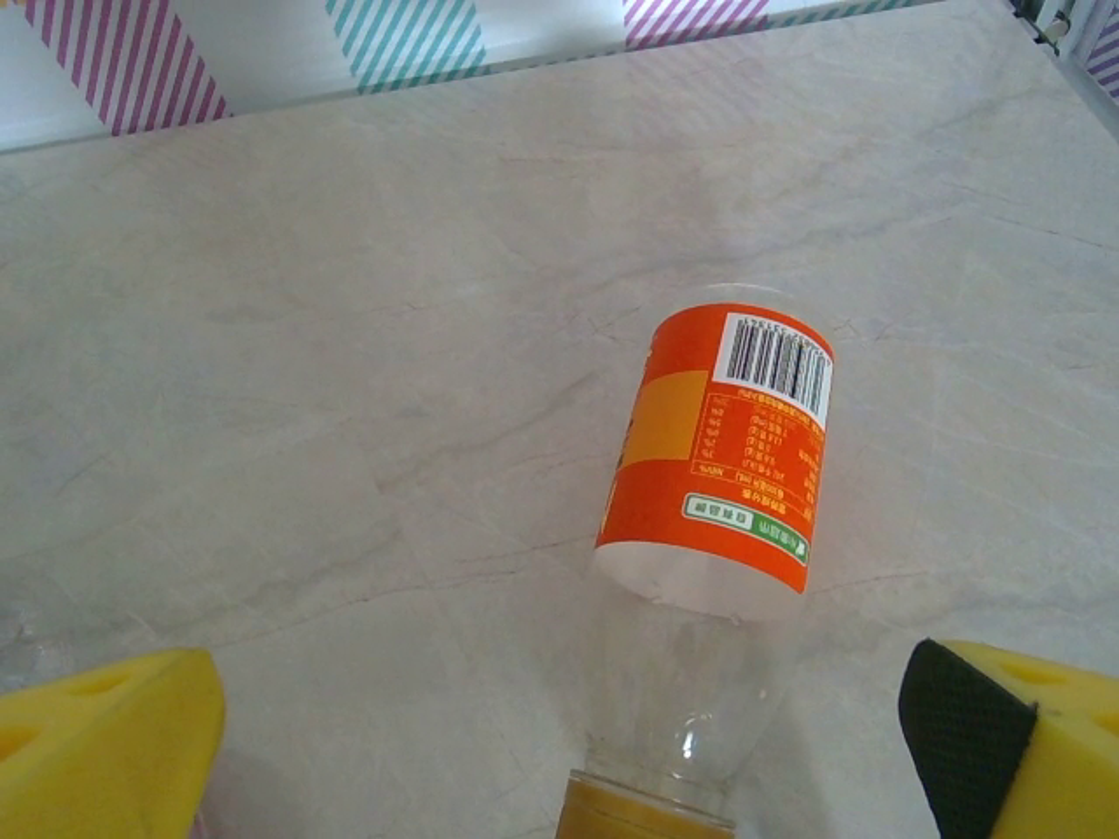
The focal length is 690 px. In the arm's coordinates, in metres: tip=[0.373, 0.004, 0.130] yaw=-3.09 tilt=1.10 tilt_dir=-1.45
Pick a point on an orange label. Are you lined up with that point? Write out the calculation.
Orange label: at (721, 455)
Spot straight below the gripper: (608, 780)
Gap right in the picture ≈ 0.034 m
Gap up in the picture ≈ 0.070 m
Picture right, in the arm's axes = (cos(yaw), sin(yaw)) = (cos(-3.09), sin(-3.09)) = (-0.999, -0.052)
Picture up, in the arm's axes = (-sin(yaw), cos(yaw)) = (0.052, -0.999)
Move = gap right * picture right + gap up * picture up = 0.034 * (-0.999, -0.052) + 0.070 * (0.052, -0.999) = (-0.030, -0.072) m
New position = tip + move = (0.373, 0.004) + (-0.030, -0.072) = (0.343, -0.068) m
Distance to move = sqrt((-0.030)^2 + (-0.072)^2) = 0.078 m
Lined up (within 0.02 m)? 0.078 >= 0.02, so no
